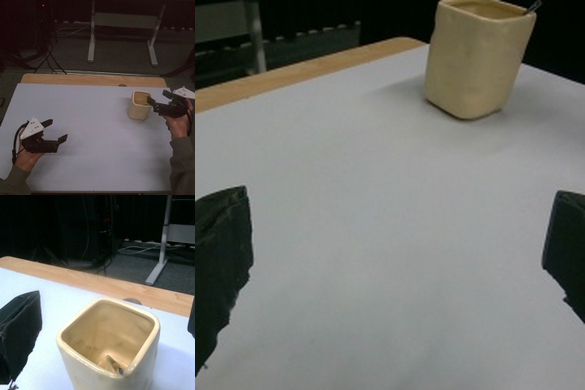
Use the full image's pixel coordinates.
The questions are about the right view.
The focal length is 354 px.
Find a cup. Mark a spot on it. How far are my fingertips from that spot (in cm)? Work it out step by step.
Where the fingertips would meet: at (395, 218), depth ≈ 11.4 cm
Cup: at (478, 55), depth ≈ 35.3 cm
Forward = object depth − fingertip depth = 35.3 − 11.4 = 23.9 cm
Right of the fingertips ≈ 10.4 cm
Down from the fingertips ≈ -14.8 cm
Distance = √(forward² + right² + down²) = √(23.9² + 10.4² + (-14.8)²) = 30.0 cm
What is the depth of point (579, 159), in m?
0.363
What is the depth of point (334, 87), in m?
0.454
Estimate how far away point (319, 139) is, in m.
0.360
